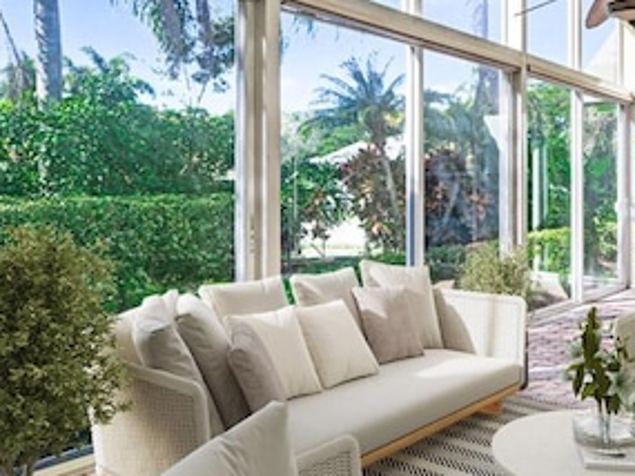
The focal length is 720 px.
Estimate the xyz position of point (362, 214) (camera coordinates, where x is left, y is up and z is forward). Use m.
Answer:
(-0.33, 0.18, 5.17)

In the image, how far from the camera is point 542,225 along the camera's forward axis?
705 centimetres

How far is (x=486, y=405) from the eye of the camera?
405cm

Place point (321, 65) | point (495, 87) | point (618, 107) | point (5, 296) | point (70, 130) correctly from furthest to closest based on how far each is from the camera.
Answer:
point (618, 107) → point (495, 87) → point (321, 65) → point (70, 130) → point (5, 296)

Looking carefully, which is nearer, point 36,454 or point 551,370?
point 36,454

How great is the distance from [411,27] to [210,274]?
7.78 feet

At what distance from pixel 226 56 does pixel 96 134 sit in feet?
3.09

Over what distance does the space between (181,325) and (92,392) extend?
49 cm

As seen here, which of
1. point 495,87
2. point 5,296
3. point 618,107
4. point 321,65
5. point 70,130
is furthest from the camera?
point 618,107

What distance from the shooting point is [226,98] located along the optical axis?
4.30 metres

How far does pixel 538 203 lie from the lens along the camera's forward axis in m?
6.97

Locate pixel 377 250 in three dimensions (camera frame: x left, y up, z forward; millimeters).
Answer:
(-459, -83, 5314)

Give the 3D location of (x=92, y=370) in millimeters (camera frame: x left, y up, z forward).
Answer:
(823, -486, 2843)

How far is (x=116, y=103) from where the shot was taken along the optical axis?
12.5 ft

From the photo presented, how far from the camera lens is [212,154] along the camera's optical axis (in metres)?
4.26

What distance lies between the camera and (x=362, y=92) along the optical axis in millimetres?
5112

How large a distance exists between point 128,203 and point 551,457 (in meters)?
2.45

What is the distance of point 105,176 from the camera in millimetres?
3791

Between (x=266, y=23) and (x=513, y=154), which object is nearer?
(x=266, y=23)

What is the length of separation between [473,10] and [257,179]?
287 cm

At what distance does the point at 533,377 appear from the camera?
16.3ft

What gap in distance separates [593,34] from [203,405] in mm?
6851

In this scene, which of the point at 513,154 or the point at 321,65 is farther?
the point at 513,154
